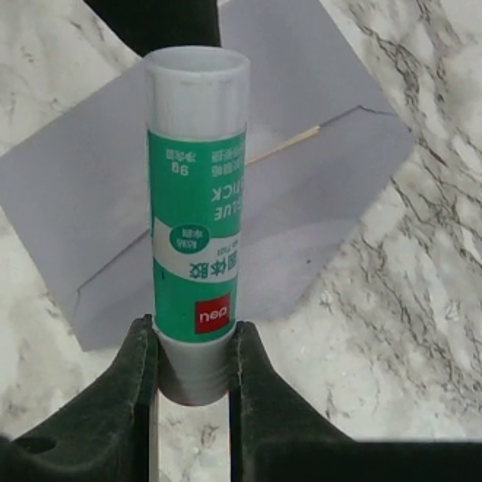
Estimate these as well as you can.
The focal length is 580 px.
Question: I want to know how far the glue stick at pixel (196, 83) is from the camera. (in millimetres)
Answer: Roughly 96 mm from the viewpoint.

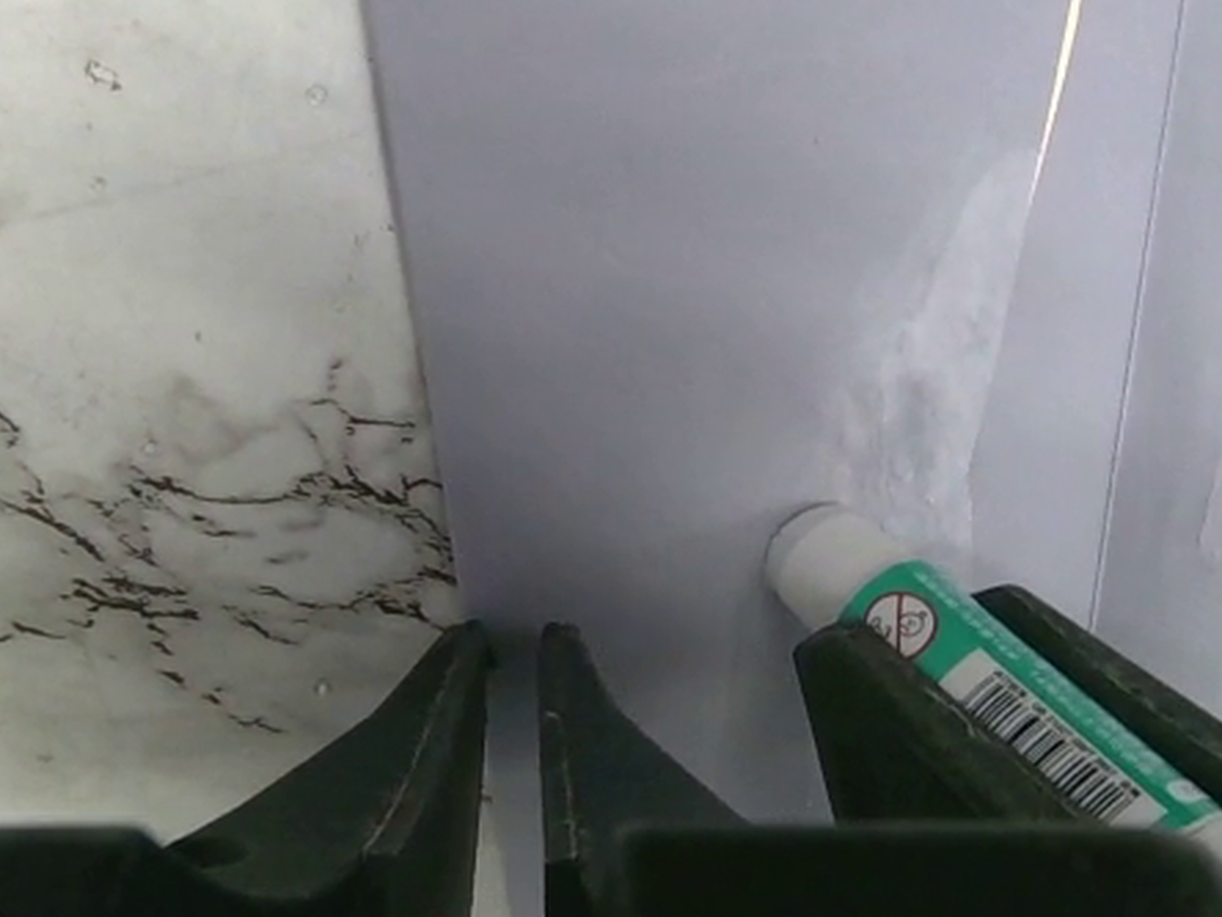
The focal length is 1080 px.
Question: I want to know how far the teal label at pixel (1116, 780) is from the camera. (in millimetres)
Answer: Roughly 119 mm from the viewpoint.

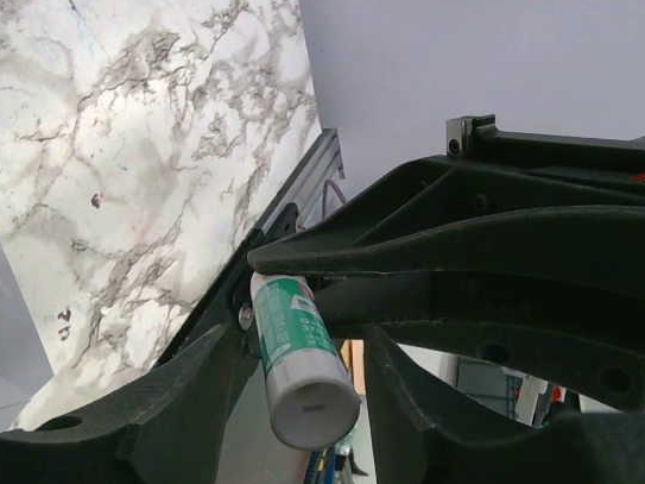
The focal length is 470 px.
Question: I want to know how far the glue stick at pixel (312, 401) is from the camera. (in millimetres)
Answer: Roughly 101 mm from the viewpoint.

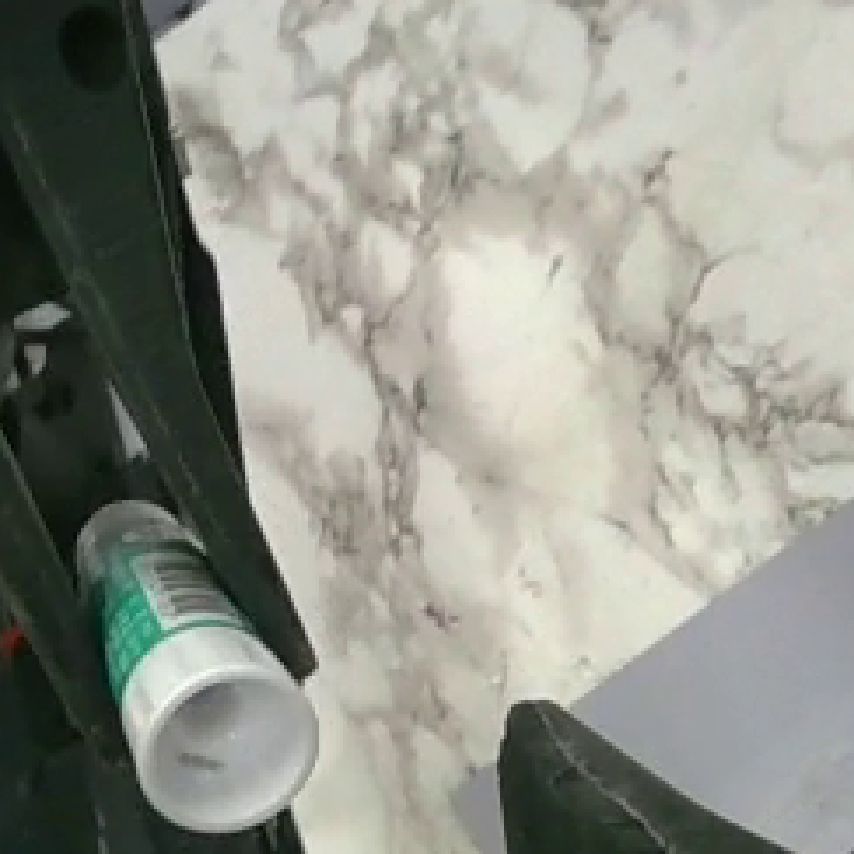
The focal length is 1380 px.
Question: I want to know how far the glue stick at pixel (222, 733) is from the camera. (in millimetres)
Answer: Roughly 149 mm from the viewpoint.

